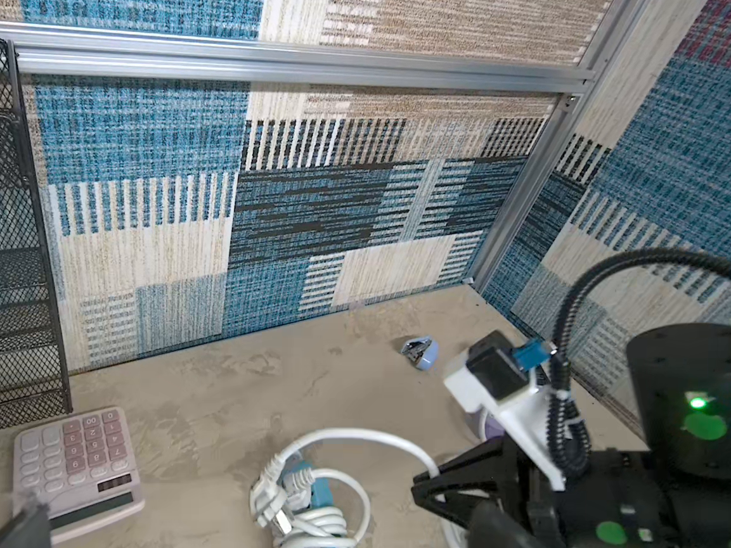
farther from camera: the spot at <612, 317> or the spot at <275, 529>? It would be the spot at <612, 317>.
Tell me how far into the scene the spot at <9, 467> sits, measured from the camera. Looks like 0.376 m.
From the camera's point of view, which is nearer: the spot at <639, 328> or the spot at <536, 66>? The spot at <536, 66> is closer to the camera.
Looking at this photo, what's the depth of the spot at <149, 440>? I'd say 0.454 m.
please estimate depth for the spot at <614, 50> 0.743 m.
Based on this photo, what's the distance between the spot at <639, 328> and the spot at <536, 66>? Around 0.411 m.
